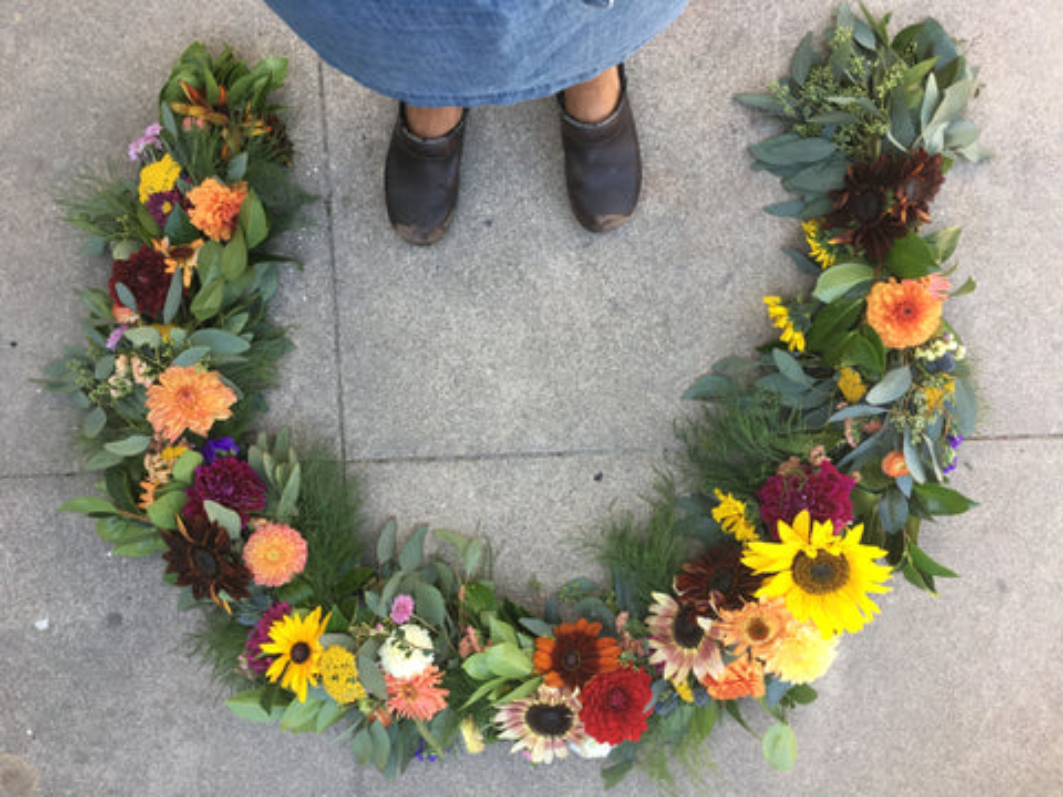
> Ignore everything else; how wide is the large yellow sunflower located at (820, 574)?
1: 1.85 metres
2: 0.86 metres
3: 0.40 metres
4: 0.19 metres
4
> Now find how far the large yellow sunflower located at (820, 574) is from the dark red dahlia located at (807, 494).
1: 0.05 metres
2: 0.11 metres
2
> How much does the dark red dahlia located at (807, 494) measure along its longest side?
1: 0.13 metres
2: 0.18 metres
1
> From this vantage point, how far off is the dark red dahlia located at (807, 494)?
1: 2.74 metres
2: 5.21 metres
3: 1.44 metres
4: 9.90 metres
3
